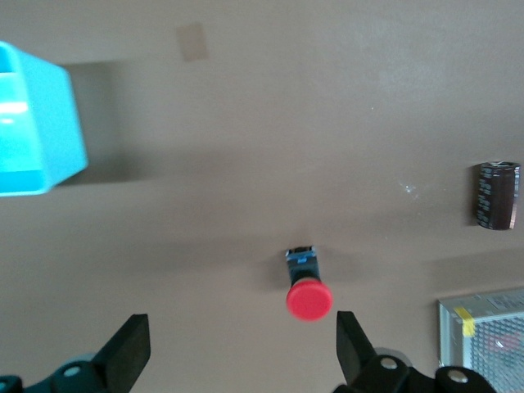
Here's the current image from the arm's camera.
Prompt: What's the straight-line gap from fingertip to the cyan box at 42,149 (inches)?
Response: The distance from the fingertips to the cyan box at 42,149 is 8.0 inches.

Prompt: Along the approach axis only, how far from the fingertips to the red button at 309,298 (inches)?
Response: The forward distance from the fingertips along the tool axis to the red button at 309,298 is 3.9 inches.

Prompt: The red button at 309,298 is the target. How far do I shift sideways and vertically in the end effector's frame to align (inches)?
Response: To line the gripper up with the red button at 309,298 in its own frame, it should move 1.9 inches to the right and 1.1 inches down.

